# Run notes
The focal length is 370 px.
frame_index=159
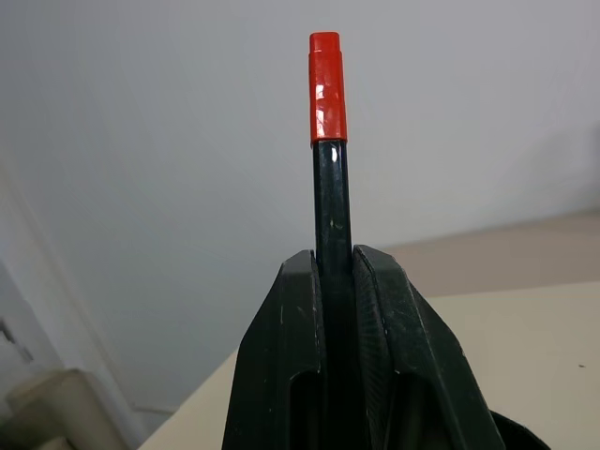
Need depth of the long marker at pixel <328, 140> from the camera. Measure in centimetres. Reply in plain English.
The z-distance from the camera to the long marker at pixel <328, 140> is 10.5 centimetres.

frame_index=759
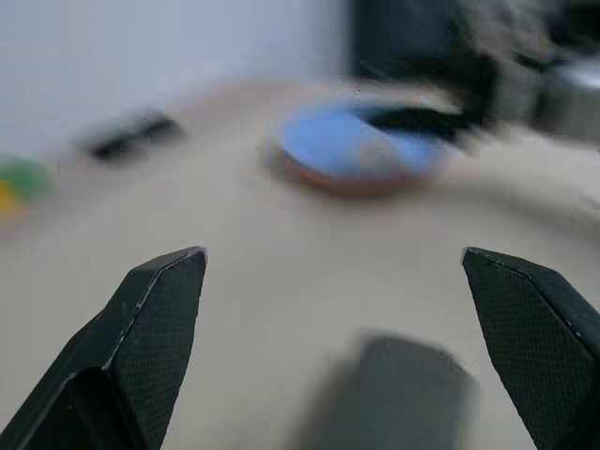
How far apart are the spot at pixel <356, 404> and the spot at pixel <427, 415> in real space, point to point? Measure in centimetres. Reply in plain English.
The segment joining the spot at pixel <356, 404> and the spot at pixel <427, 415> has a length of 3.3 centimetres.

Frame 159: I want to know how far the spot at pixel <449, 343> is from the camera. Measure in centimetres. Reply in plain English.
The scene depth at the spot at pixel <449, 343> is 6.3 centimetres.

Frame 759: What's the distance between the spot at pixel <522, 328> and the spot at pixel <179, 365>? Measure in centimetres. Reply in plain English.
The straight-line distance between the spot at pixel <522, 328> and the spot at pixel <179, 365> is 7.2 centimetres.

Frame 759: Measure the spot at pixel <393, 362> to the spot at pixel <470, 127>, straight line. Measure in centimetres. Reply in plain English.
Measured point to point, the spot at pixel <393, 362> and the spot at pixel <470, 127> are 21.3 centimetres apart.

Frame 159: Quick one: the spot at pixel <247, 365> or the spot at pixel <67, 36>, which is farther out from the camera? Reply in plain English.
Between the spot at pixel <67, 36> and the spot at pixel <247, 365>, the object deeper in the scene is the spot at pixel <67, 36>.

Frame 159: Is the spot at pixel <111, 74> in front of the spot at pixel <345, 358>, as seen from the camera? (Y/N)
N

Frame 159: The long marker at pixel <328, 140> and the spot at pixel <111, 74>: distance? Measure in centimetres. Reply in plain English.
The real-world distance between the long marker at pixel <328, 140> and the spot at pixel <111, 74> is approximately 87.1 centimetres.

